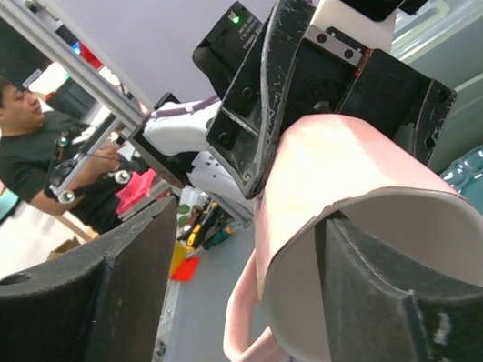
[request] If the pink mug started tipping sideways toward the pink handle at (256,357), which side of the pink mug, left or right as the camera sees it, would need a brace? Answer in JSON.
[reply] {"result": "left"}
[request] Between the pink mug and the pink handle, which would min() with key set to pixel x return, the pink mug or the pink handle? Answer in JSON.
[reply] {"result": "the pink handle"}
